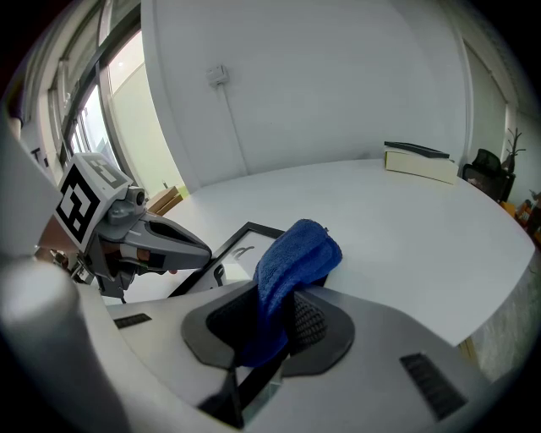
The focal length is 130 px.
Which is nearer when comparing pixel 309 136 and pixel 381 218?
pixel 381 218

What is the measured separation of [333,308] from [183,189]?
89.3 cm

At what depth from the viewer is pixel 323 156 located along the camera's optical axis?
0.554m

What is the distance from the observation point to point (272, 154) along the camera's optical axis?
1.847 feet

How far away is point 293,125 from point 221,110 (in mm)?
334

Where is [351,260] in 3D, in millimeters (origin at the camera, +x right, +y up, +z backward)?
(95, -52, -132)

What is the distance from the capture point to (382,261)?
0.115m

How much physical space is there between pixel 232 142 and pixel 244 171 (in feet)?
0.498

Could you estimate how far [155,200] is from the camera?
0.600 m

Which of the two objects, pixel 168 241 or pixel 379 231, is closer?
pixel 168 241

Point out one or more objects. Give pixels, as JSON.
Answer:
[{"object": "window", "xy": [128, 114]}]

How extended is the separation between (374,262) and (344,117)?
637mm

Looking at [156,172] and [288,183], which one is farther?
[156,172]

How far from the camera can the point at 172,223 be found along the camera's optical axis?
163mm

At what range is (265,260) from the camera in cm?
10.1

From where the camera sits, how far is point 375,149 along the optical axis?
504mm

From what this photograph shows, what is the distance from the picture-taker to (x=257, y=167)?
0.603 m

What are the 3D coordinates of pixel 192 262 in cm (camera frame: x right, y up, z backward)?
(-9.8, -5.7, -14.1)
